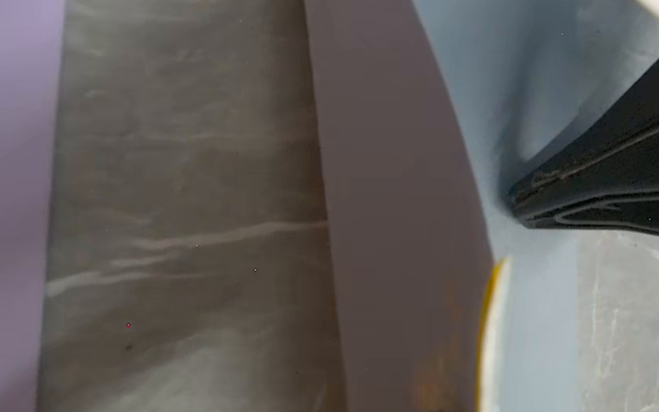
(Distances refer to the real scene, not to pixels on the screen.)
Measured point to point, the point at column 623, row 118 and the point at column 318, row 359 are 0.105 m apart.
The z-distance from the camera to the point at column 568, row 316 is 0.186 m.
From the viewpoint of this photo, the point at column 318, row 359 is 0.157 m away.
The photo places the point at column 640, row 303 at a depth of 0.199 m.
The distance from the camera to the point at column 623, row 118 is 0.137 m.
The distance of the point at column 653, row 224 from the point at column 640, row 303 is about 0.057 m.
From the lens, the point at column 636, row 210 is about 0.158 m away.
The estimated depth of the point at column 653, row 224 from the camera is 0.156 m.
